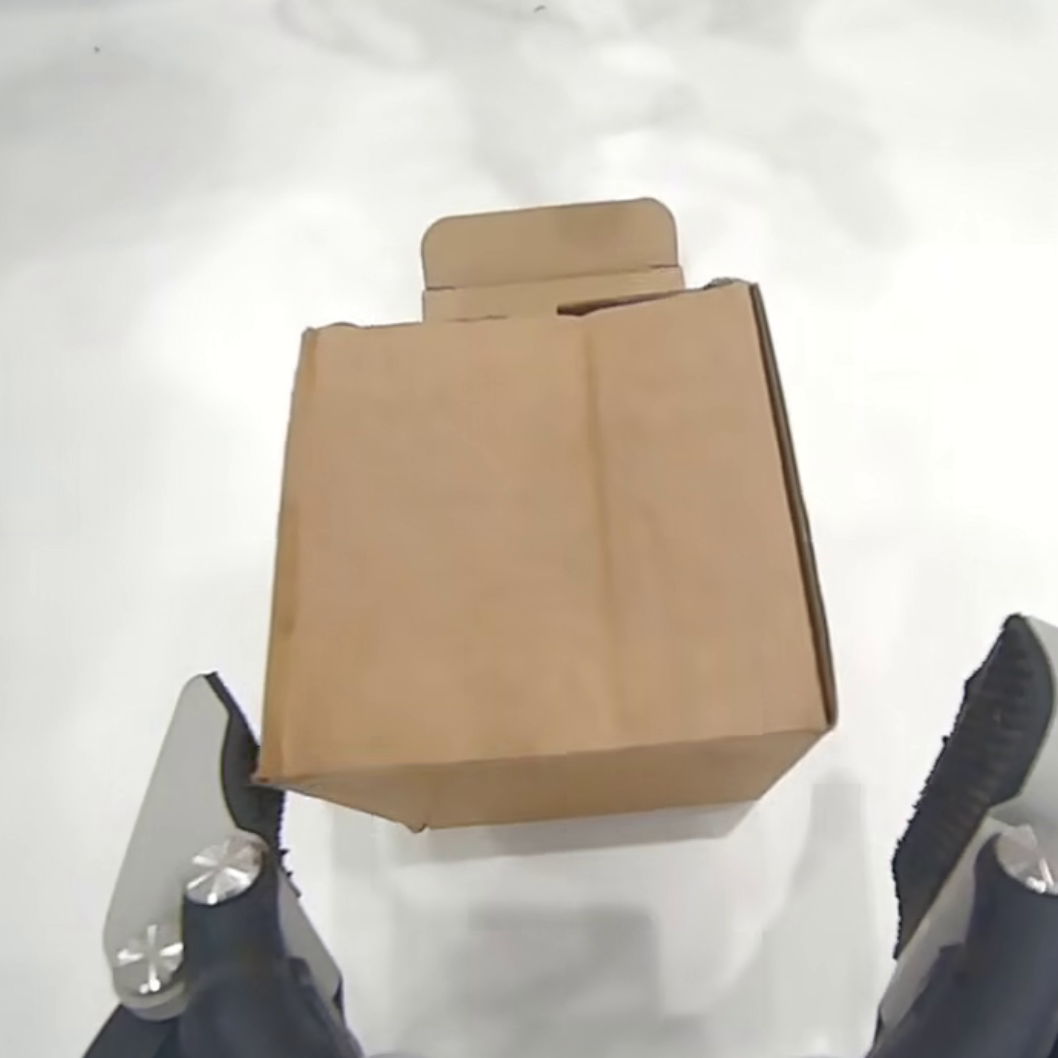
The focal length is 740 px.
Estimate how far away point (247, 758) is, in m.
0.103
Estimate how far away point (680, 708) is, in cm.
9.7
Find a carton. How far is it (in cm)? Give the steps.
Pixel: (545, 542)
Edges: (277, 535), (801, 494)
Size in the image = sqrt((801 - 277)**2 + (535 - 494)**2) = 526 px
Physical size ~ 7.8 cm
Depth = focal length * physical size / size in the image = 740 * 7.8 / 526 = 11.0 cm
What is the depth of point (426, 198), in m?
0.248
